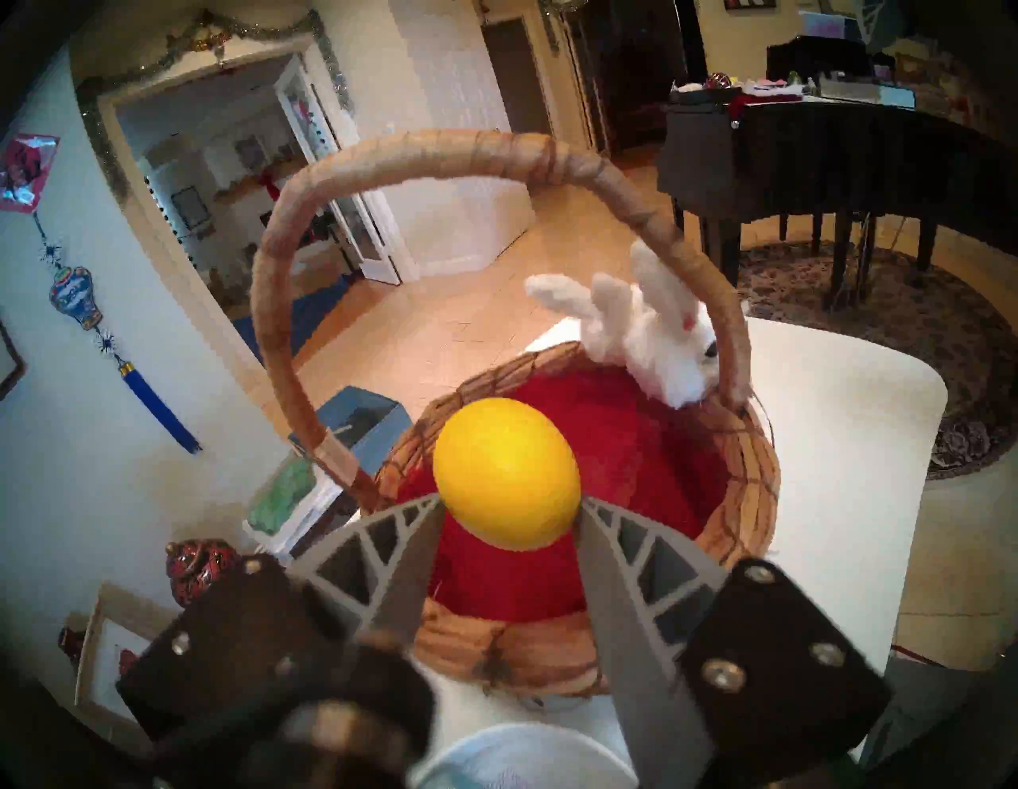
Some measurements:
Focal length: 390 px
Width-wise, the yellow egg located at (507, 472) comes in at 4.0 centimetres.
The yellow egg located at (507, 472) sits 10.3 centimetres from the camera.
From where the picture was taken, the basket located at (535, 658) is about 13.8 centimetres away.
